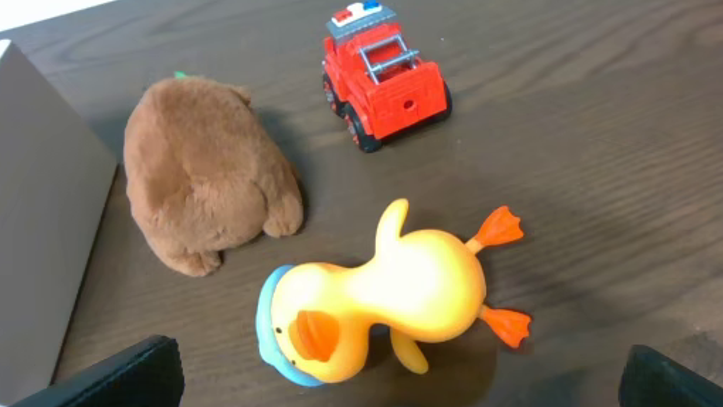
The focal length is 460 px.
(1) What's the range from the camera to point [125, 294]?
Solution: 276 millimeters
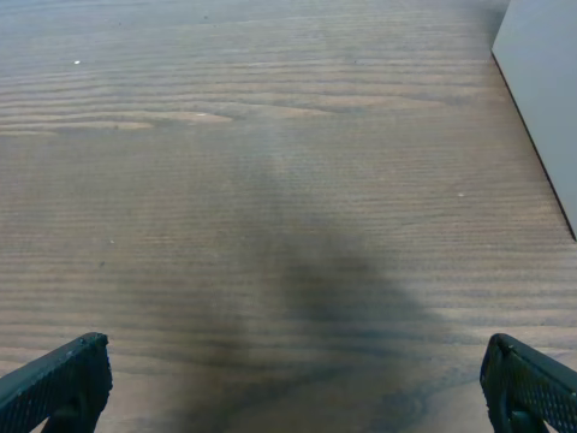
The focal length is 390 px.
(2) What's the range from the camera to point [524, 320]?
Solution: 196 millimeters
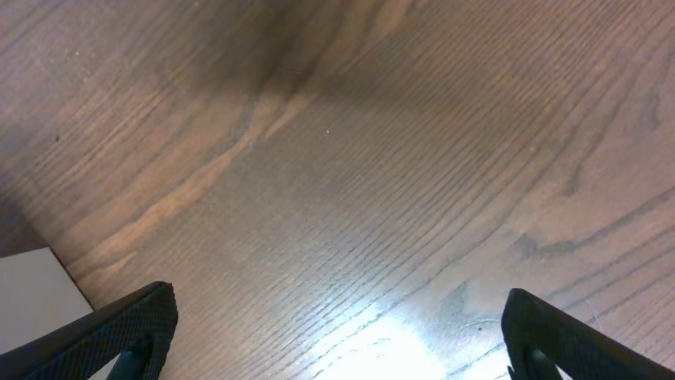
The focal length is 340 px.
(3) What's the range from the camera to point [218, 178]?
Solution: 269 millimeters
